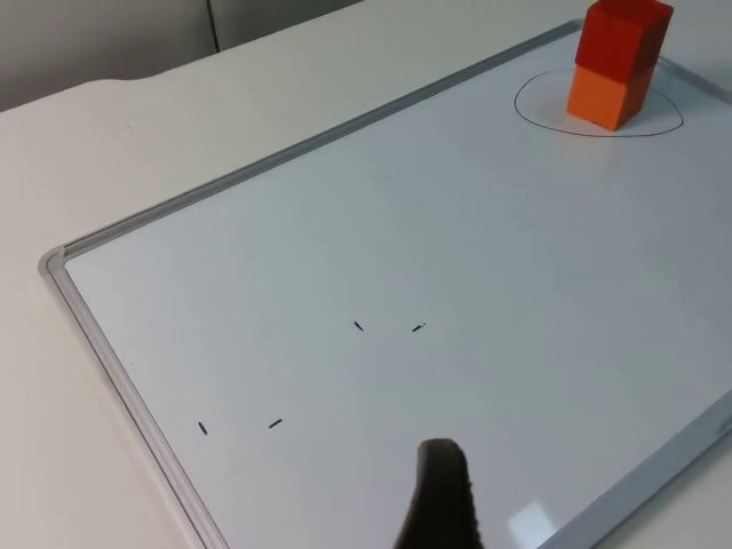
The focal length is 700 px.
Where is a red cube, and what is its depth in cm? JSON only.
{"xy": [618, 34], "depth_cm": 56.3}
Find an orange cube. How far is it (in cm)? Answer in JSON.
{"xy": [606, 94], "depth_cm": 60.1}
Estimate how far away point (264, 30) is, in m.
0.83
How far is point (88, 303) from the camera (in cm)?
51.0
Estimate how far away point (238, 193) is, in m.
0.59
